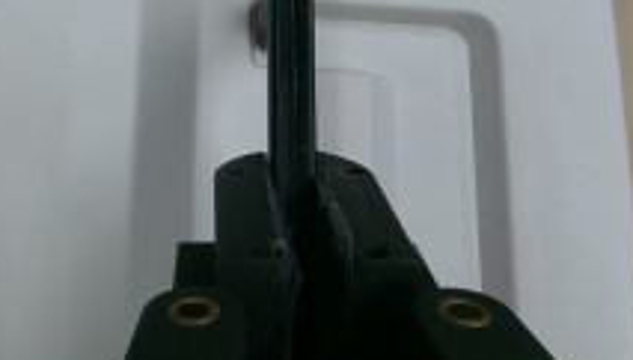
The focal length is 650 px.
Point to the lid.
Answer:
[49,105]

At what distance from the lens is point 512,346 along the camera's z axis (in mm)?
70

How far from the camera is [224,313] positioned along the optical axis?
2.79 inches

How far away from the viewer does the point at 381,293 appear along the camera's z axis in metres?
0.080

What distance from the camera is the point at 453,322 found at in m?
0.073

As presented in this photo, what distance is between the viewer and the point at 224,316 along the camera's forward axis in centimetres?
7.0

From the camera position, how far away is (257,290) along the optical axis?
0.078 metres

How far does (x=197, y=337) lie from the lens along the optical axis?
0.067 m
